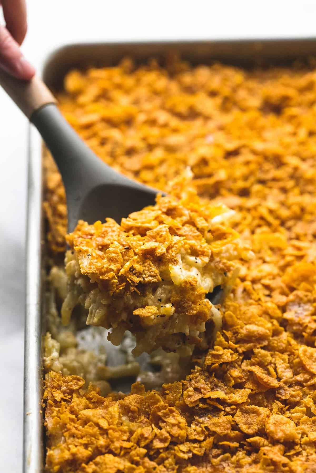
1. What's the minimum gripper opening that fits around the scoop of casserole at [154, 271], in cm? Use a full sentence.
The scoop of casserole at [154, 271] is roughly 9.5 centimeters across.
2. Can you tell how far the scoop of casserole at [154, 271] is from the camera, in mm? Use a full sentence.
In this image, the depth of the scoop of casserole at [154, 271] is roughly 384 millimeters.
